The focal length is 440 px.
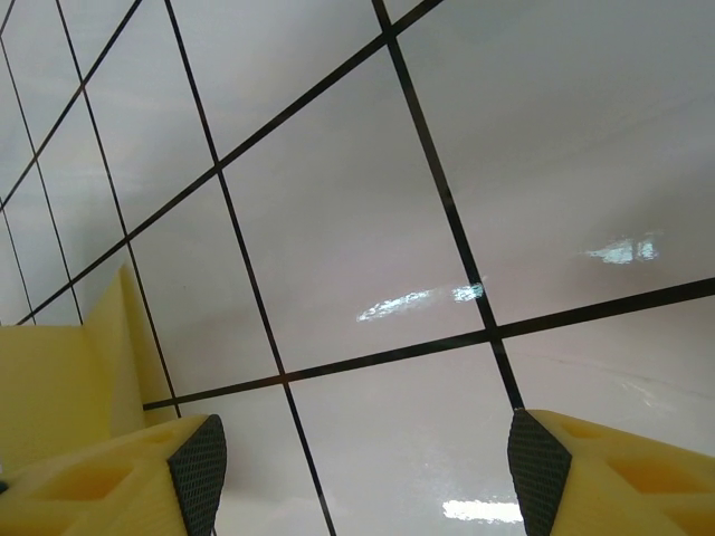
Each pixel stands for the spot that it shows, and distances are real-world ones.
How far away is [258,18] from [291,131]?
0.048 metres

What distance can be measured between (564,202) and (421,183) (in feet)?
0.142

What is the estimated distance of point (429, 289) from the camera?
0.476 ft

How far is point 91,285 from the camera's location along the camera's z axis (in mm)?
301

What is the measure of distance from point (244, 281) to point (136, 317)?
10.9 cm

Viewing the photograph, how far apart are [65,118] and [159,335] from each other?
6.36 inches

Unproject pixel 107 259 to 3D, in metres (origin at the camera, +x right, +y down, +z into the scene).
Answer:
(-0.160, -0.008, 0.281)

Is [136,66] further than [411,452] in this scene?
Yes

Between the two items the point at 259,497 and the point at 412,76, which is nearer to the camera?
the point at 412,76

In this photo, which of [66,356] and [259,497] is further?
[66,356]

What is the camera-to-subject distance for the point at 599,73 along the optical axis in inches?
4.26

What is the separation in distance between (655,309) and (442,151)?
7.2cm

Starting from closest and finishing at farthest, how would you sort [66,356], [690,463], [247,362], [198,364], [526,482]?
[690,463]
[526,482]
[247,362]
[198,364]
[66,356]

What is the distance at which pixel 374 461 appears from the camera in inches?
6.70

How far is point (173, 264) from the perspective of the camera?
9.24 inches

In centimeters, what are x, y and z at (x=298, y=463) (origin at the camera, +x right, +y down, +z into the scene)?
(-2.6, 8.6, 19.7)

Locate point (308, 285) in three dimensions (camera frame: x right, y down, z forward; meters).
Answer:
(-0.019, 0.005, 0.178)

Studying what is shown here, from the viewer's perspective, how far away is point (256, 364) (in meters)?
0.205

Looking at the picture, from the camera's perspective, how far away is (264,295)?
194 millimetres

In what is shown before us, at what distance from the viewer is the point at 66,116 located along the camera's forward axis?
28.6 centimetres

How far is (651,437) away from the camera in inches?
4.43

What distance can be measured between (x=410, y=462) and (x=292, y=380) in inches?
2.42

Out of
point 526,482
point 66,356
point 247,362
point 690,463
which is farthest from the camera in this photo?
point 66,356
